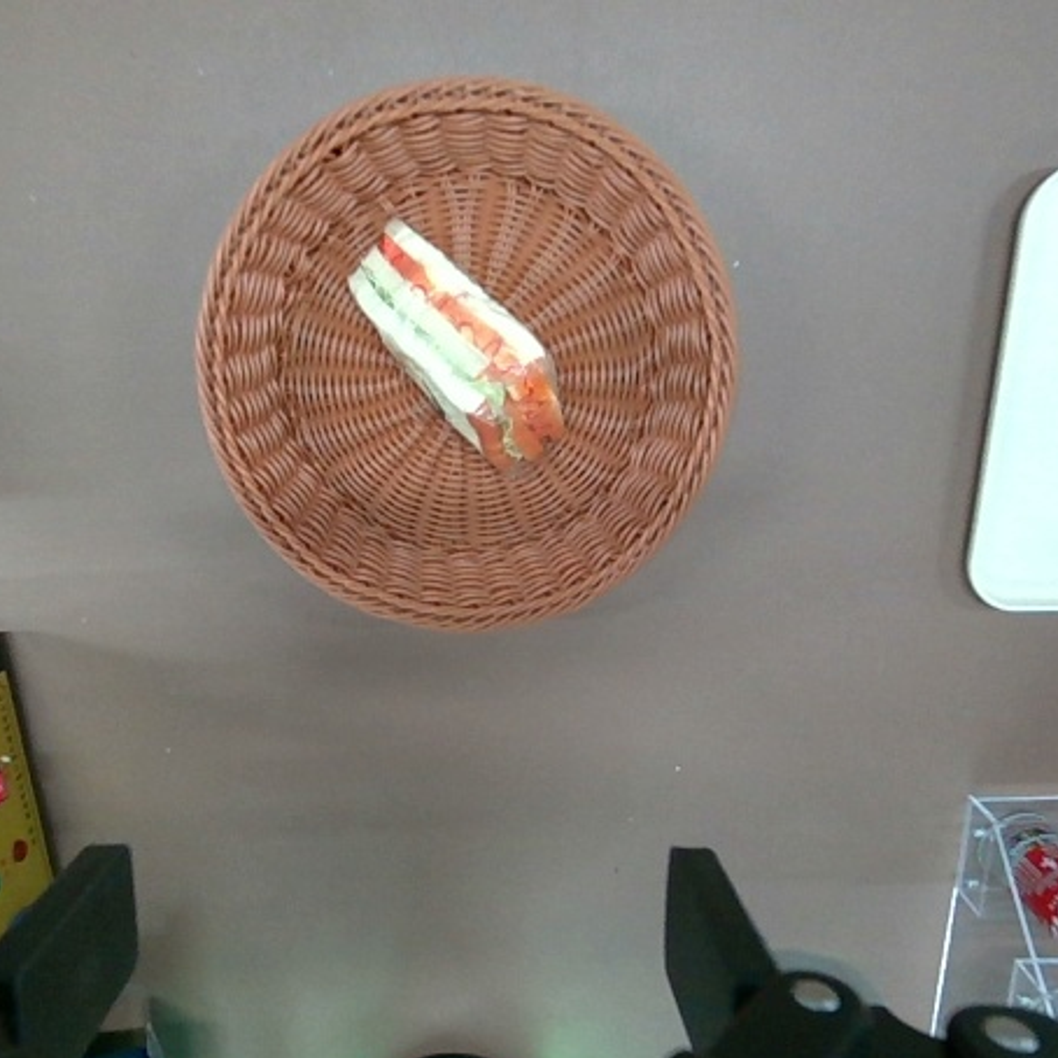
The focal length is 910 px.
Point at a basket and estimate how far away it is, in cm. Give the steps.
Location: (306, 395)
Endpoints: (273, 546), (659, 160)
Apparent size = sqrt((659 - 273)^2 + (546 - 160)^2) = 546 px
Physical size ≈ 29.2 cm
Distance = focal length * physical size / apparent size = 910 * 29.2 / 546 = 48.7 cm
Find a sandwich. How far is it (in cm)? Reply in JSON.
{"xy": [462, 339], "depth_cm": 43.2}
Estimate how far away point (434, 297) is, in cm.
45.4
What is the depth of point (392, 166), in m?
0.489
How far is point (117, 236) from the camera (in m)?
0.525
